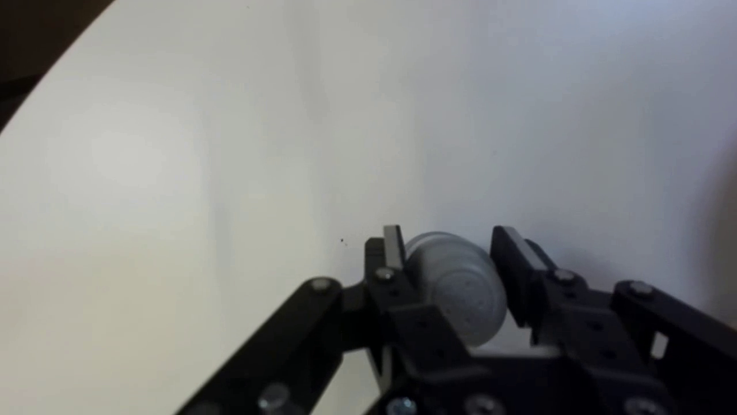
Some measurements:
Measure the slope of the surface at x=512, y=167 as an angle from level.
0°

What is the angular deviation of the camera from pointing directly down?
8°

